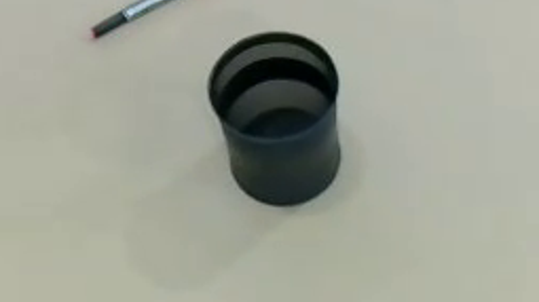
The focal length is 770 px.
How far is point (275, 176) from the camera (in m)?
0.505
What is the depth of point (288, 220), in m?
0.547
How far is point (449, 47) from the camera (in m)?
0.594
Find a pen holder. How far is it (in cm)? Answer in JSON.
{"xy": [273, 85], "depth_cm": 51.6}
